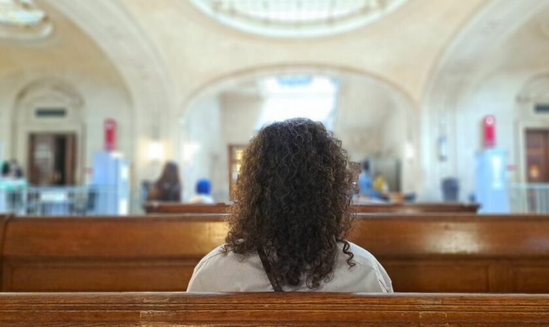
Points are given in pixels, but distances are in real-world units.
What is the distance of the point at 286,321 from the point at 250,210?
0.35 meters

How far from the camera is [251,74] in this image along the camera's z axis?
10047 mm

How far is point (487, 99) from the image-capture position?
34.8 feet

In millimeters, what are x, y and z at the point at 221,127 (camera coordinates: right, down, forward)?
(-2136, -1446, 16203)

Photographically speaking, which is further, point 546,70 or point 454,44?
point 546,70

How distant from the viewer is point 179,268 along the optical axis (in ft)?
6.01

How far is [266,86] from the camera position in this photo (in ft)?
52.4

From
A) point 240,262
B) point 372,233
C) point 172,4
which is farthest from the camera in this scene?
point 172,4

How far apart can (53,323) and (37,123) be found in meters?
12.2

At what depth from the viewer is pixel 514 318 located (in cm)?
73

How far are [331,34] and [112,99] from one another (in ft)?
20.2

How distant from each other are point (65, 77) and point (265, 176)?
11601 millimetres

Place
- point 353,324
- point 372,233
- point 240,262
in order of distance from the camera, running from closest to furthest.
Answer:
point 353,324 < point 240,262 < point 372,233

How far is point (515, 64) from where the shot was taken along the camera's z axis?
10328 mm

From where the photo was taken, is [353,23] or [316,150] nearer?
[316,150]

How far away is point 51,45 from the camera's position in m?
9.87

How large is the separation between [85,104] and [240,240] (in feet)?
37.3

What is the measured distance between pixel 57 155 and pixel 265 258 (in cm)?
1197

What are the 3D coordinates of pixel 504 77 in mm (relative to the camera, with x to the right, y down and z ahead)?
(6081, -2275, 10562)

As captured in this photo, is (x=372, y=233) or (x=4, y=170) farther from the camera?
(x=4, y=170)

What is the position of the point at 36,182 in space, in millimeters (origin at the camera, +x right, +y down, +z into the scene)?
(-6637, 519, 11117)

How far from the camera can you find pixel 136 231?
1832 mm

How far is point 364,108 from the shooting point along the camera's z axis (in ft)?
47.0
